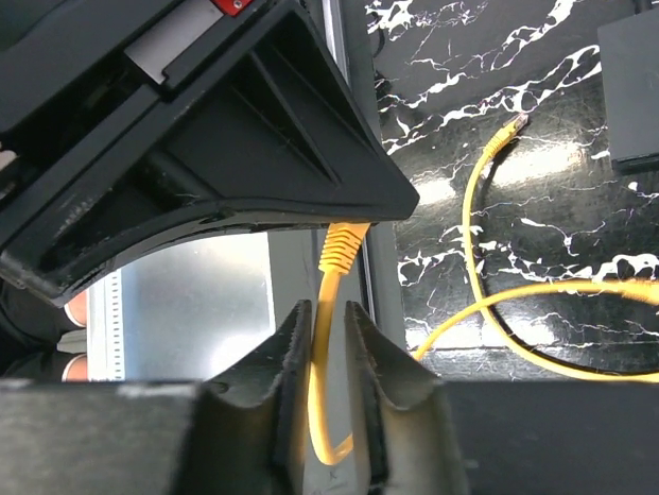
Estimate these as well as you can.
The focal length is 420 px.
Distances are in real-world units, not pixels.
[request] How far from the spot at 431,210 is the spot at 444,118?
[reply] 8.7 centimeters
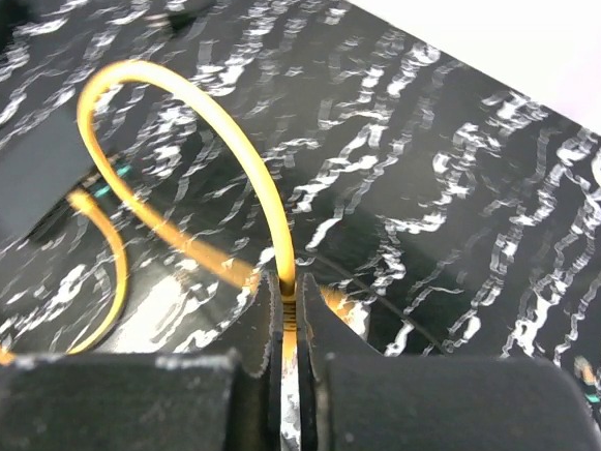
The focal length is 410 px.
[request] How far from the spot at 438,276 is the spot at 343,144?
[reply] 19.7 centimeters
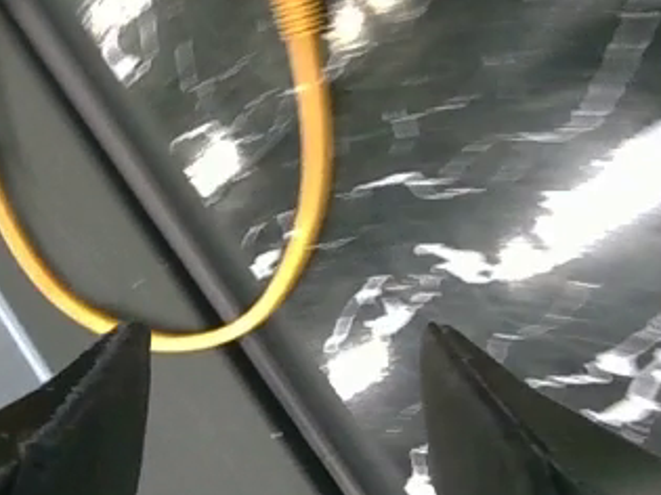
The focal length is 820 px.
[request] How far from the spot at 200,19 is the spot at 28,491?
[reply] 25.3 centimeters
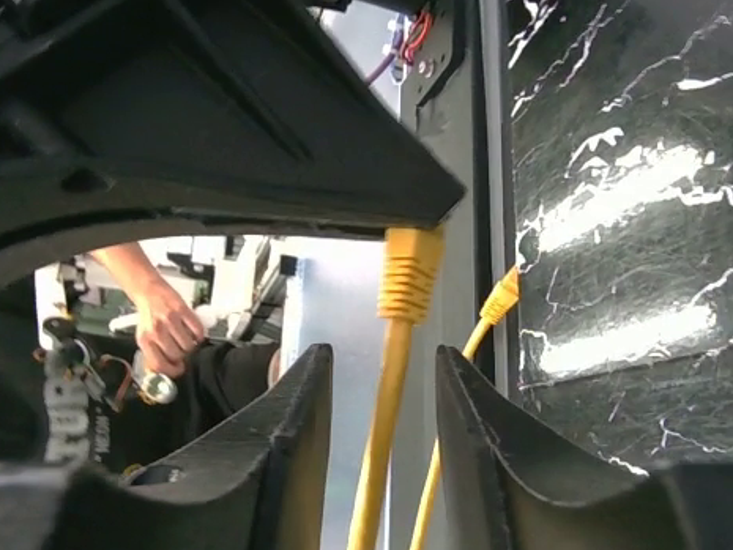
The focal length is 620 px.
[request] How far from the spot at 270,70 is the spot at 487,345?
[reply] 24.0 centimeters
